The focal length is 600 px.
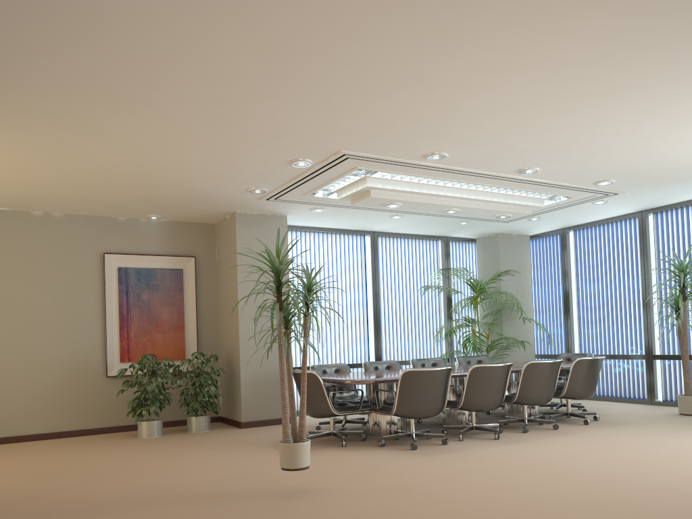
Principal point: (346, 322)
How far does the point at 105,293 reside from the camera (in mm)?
8295

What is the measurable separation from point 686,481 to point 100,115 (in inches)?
213

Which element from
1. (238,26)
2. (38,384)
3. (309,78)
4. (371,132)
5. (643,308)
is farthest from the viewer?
(643,308)

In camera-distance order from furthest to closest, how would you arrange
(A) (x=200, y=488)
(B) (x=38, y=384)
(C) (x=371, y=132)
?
(B) (x=38, y=384) → (C) (x=371, y=132) → (A) (x=200, y=488)

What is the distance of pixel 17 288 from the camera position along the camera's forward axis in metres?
7.82

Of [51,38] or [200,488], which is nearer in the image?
[51,38]

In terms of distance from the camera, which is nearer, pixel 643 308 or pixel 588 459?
pixel 588 459

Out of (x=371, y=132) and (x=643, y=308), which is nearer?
(x=371, y=132)

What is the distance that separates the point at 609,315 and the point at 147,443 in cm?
759

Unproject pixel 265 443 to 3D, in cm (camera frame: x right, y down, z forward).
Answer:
(-95, 141, 698)

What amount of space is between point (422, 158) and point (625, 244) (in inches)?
206

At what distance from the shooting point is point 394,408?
248 inches

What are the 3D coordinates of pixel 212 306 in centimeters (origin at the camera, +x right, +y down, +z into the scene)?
(-204, -25, 911)

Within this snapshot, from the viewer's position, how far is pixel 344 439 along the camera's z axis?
659 cm

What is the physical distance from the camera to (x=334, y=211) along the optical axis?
8.63 meters

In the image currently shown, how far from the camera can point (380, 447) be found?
6487 millimetres

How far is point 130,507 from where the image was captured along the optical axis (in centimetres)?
439

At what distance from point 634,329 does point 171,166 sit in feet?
24.8

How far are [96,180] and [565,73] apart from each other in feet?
16.1

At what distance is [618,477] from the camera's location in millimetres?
4763

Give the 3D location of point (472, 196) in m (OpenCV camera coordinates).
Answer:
(1.62, -1.62, 7.66)

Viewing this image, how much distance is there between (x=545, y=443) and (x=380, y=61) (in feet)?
14.0

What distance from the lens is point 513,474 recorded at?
5.00 metres
